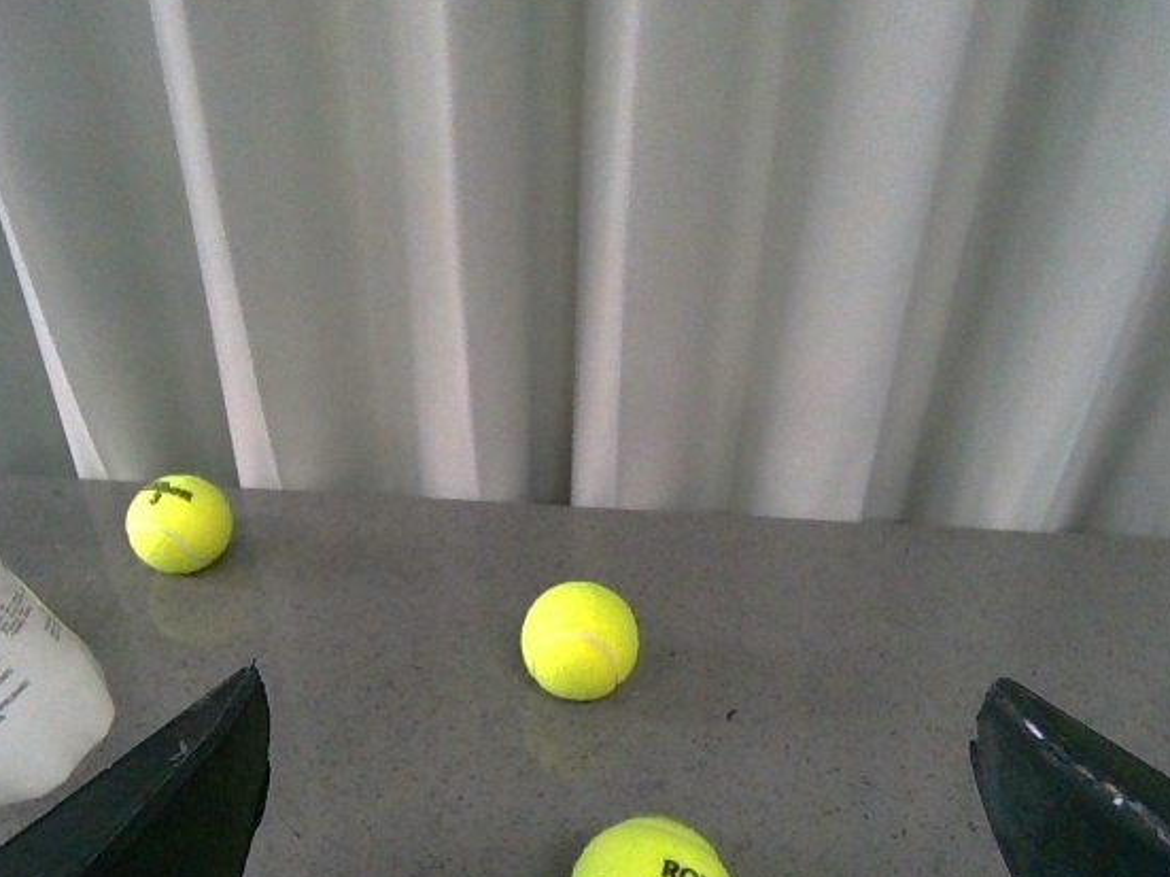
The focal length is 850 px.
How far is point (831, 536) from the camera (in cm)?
66.1
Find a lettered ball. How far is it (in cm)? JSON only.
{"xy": [181, 523], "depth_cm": 57.2}
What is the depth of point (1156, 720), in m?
0.485
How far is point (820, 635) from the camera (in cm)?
55.2
